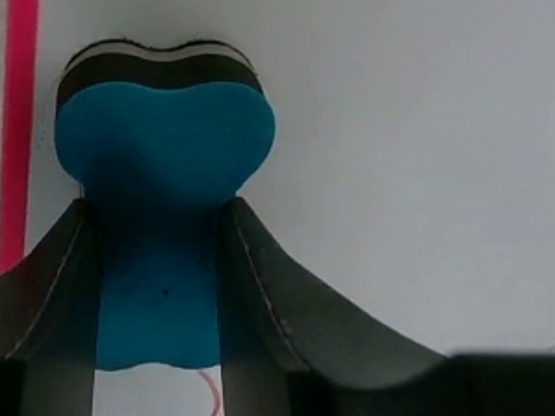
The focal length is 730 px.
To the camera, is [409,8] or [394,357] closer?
[394,357]

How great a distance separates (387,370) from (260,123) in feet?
0.238

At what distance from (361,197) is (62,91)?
8.3cm

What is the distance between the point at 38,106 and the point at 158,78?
2.7 centimetres

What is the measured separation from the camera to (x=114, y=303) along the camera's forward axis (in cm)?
15.1

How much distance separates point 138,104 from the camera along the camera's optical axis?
13.0 centimetres

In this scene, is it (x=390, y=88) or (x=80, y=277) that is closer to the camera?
(x=80, y=277)

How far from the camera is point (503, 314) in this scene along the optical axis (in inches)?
9.36

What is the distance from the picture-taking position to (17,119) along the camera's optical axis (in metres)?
0.138

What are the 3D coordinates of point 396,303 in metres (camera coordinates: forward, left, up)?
(0.210, -0.032, -0.026)

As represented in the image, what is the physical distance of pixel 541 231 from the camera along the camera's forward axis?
219 mm

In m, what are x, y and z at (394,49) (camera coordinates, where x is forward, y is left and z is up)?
(0.162, -0.025, 0.035)

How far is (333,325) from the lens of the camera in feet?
0.288

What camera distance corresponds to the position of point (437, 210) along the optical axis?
19.6 centimetres

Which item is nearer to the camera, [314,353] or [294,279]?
[314,353]

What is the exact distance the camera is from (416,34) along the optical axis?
0.162m
